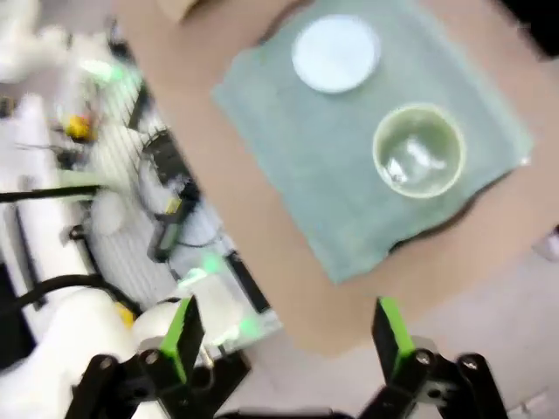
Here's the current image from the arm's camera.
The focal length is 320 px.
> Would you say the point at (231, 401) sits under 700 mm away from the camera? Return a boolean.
False
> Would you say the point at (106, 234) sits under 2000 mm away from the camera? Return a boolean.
True
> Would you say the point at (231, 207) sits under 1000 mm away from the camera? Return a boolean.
True
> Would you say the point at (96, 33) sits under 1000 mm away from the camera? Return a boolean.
False
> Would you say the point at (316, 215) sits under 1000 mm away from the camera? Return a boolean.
True
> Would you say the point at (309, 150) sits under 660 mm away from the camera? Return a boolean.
True
